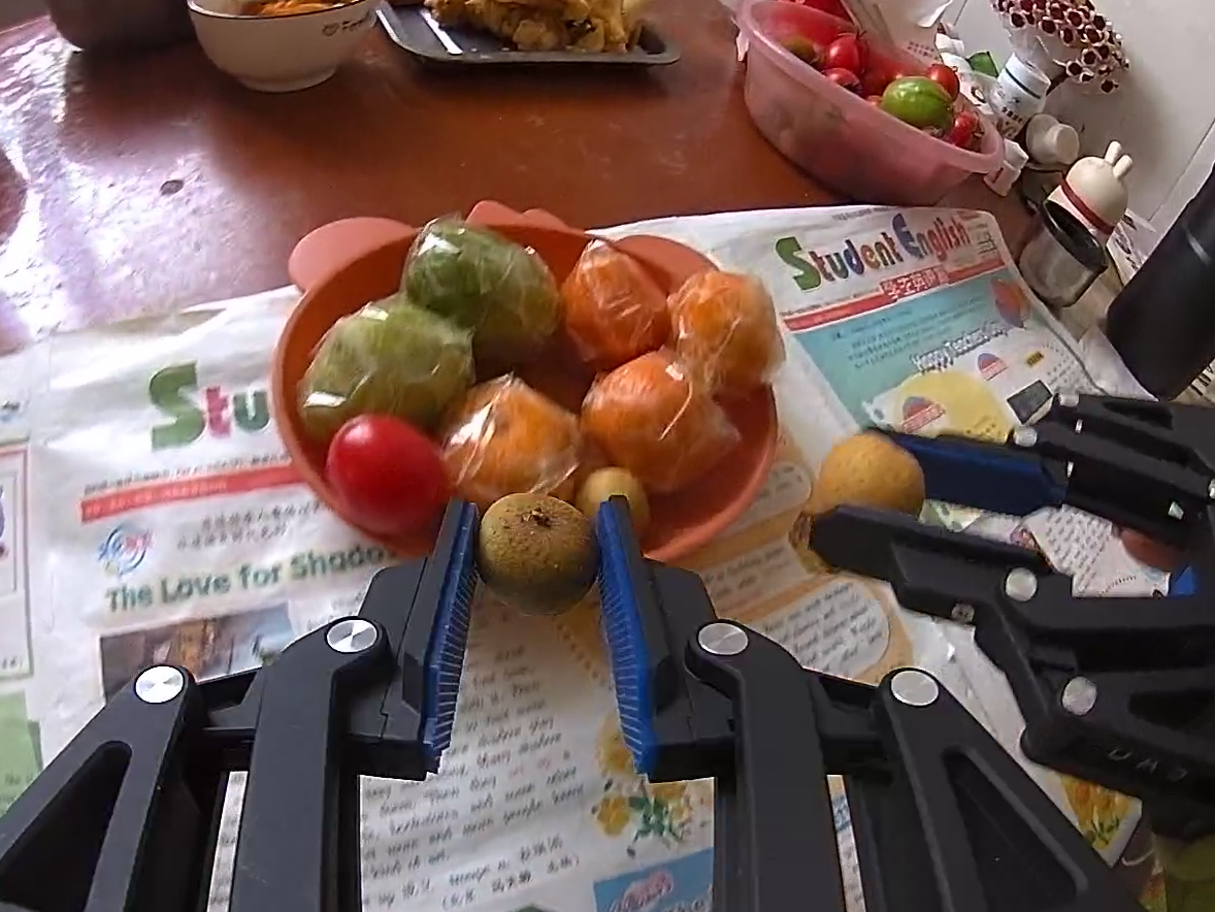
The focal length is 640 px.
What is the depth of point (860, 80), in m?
0.40
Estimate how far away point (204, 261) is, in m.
0.23
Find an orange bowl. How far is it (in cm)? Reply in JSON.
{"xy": [348, 264], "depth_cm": 20.4}
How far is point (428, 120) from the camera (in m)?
0.32
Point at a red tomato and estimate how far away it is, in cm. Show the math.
Pixel: (388, 479)
Edge pixels: (326, 474), (446, 474)
Size in pixels = 446 − 326 = 120 px
Physical size ≈ 2.8 cm
Depth = focal length × physical size / size in pixels = 640 × 2.8 / 120 = 14.9 cm
